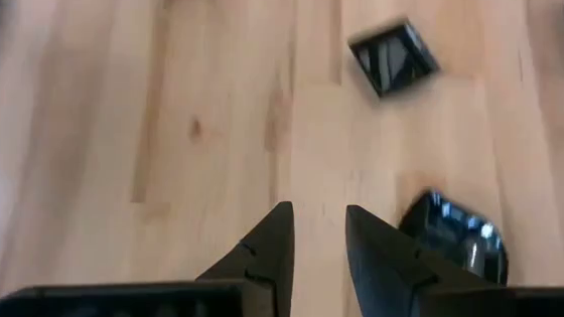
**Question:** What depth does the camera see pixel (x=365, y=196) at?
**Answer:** approximately 26.6 centimeters

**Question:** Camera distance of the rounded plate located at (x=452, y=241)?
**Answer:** approximately 23.3 centimeters

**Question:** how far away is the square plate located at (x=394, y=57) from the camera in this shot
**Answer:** approximately 28.6 centimeters

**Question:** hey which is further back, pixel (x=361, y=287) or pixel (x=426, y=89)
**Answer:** pixel (x=426, y=89)

